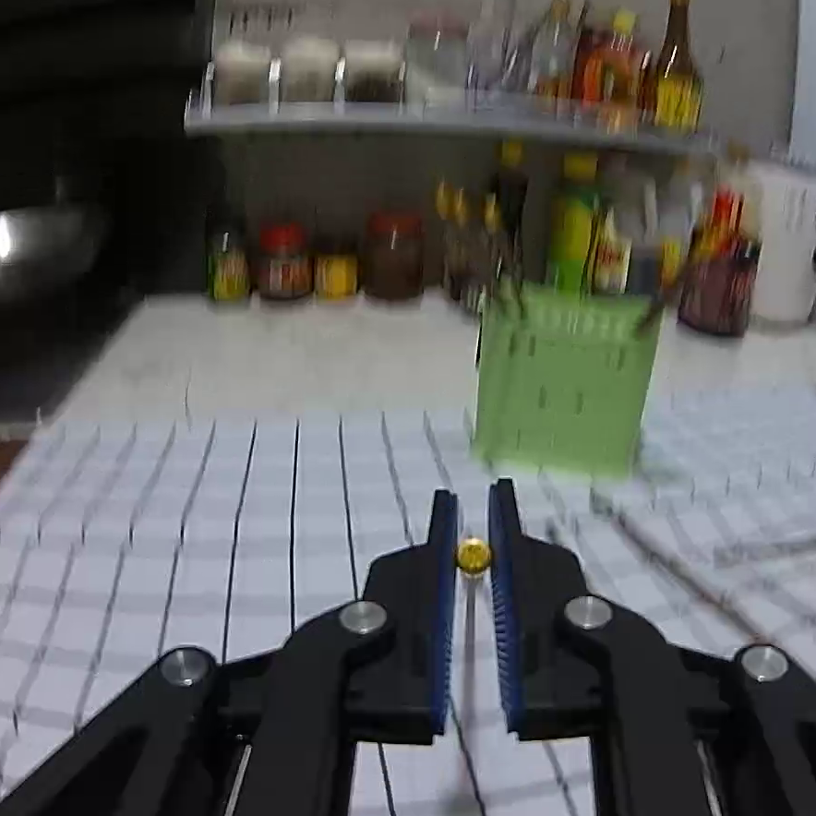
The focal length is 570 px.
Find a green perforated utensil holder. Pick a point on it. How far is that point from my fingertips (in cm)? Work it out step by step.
Where the fingertips would meet: pixel (465, 517), depth: about 13.1 cm
Green perforated utensil holder: pixel (562, 369), depth: about 43.8 cm
Forward = object depth - fingertip depth = 43.8 - 13.1 = 30.7 cm
Right of the fingertips: about 7.5 cm
Down from the fingertips: about -3.4 cm
Distance = sqrt(forward^2 + right^2 + down^2) = sqrt(30.7^2 + 7.5^2 + (-3.4)^2) = 31.8 cm
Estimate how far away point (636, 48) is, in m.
0.77
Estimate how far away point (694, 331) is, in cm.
83.5
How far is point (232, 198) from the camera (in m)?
0.81
